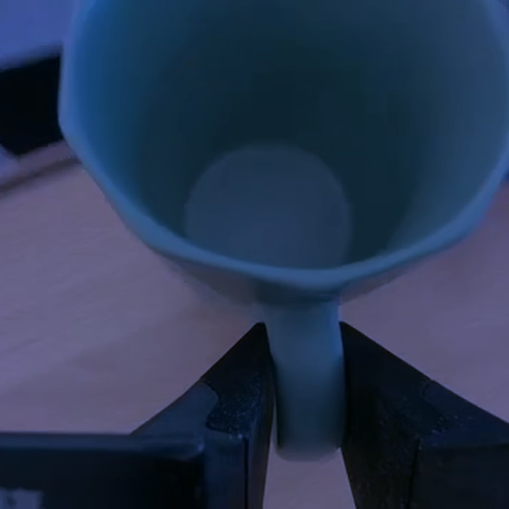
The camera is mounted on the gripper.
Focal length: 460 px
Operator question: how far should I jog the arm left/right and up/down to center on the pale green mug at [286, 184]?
The sideways and vertical offset from the gripper's axis to the pale green mug at [286, 184] is 0.1cm to the left and 3.1cm up.

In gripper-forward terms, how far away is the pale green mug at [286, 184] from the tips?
In the pointing direction, the distance still to close between the jaws and the pale green mug at [286, 184] is 3.4cm.

